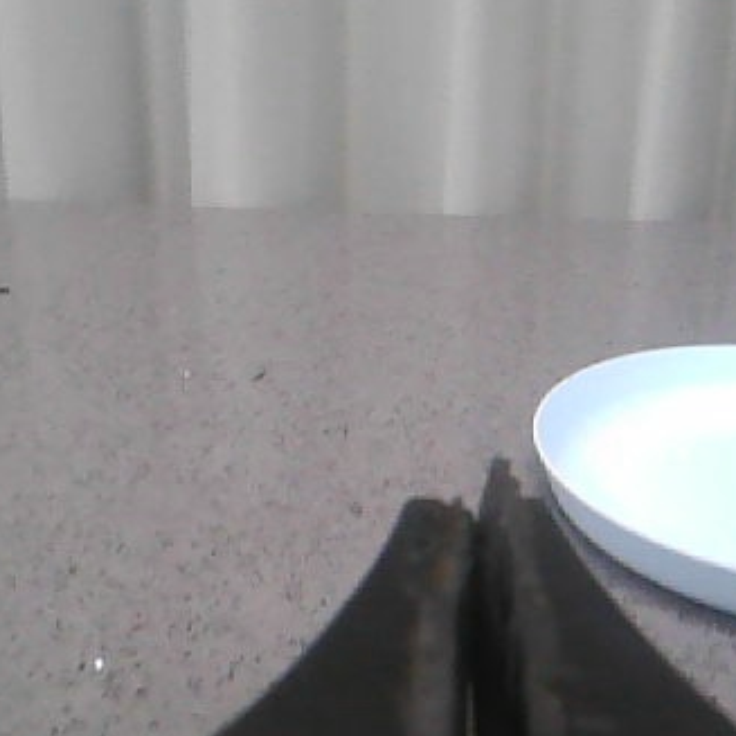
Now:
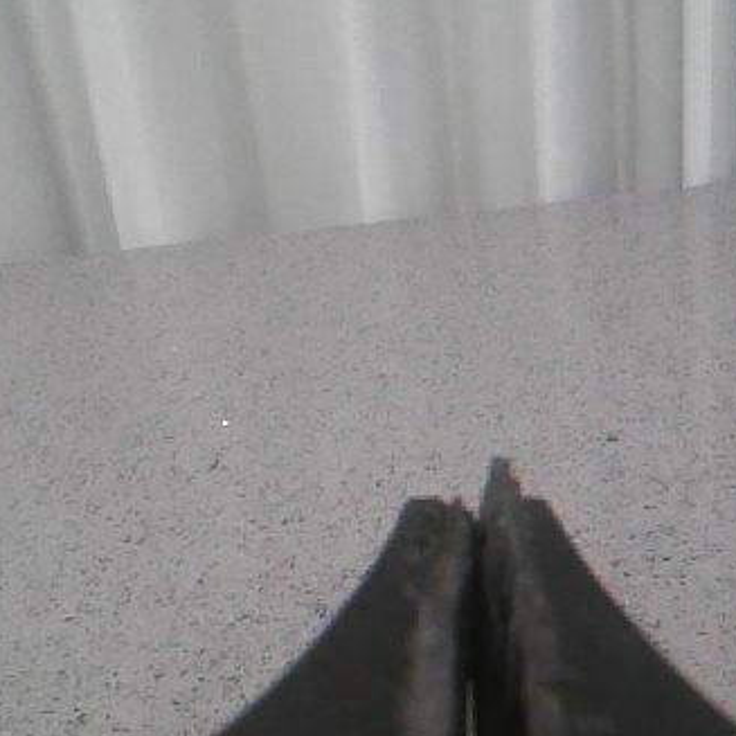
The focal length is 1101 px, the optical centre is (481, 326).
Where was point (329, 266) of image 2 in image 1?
[402, 245]
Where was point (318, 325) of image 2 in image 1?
[383, 288]
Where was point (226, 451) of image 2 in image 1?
[269, 375]
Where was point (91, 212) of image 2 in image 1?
[168, 167]
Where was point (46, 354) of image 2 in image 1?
[98, 277]
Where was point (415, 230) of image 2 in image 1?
[495, 227]
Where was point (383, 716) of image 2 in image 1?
on the gripper
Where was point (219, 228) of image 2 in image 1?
[294, 202]
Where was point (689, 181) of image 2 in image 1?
out of view
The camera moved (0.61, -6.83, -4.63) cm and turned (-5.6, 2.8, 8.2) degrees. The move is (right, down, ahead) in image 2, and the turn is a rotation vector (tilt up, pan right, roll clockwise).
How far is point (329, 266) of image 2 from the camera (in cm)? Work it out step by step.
Match in image 1: (402, 245)
Lens distortion: small
Without the rotation = (402, 245) rotated by (5.6, -2.8, -8.2) degrees = (328, 152)
Shift in y = 152 - 266 = -114 px
Pixels from centre = 152 - 326 = -174 px
Depth = (focal length × move down - pixels from centre × move ahead) / shift = (1101 × (-6.83) - (-174) × (-4.63)) / (-114) = (-7519.83 - 805.62) / (-114) = -8325.45 / (-114) = 73.0 cm
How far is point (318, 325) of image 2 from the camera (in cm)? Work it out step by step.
Match in image 1: (383, 288)
Lens distortion: small
Without the rotation = (383, 288) rotated by (5.6, -2.8, -8.2) degrees = (315, 198)
Shift in y = 198 - 325 = -127 px
Pixels from centre = 198 - 326 = -128 px
Depth = (focal length × move down - pixels from centre × move ahead) / shift = (1101 × (-6.83) - (-128) × (-4.63)) / (-127) = (-7519.83 - 592.64) / (-127) = -8112.47 / (-127) = 63.9 cm
